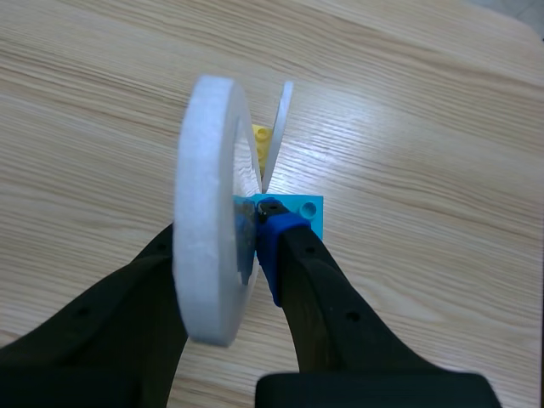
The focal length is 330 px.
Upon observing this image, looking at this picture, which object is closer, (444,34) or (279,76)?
(279,76)

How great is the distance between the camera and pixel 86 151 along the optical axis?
9.88 inches

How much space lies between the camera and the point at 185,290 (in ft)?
0.247

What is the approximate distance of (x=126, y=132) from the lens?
0.855 feet

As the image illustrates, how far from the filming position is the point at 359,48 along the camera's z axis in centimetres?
32.1

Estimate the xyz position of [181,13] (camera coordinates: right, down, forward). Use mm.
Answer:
(-86, -170, 296)

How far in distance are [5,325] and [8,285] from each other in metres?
0.025

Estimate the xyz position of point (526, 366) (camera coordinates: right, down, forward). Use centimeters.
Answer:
(20.6, 13.6, 27.1)

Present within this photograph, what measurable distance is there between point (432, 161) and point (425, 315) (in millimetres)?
136

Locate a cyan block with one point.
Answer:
(299, 208)

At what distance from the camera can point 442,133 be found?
0.314 meters

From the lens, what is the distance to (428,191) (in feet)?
0.972

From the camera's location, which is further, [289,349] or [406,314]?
[406,314]

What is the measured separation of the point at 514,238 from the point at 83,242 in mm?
361

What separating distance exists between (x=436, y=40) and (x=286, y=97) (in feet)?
0.805

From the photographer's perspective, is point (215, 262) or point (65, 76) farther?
point (65, 76)

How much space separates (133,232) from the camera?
243 millimetres

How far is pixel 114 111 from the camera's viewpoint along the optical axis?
26.3cm
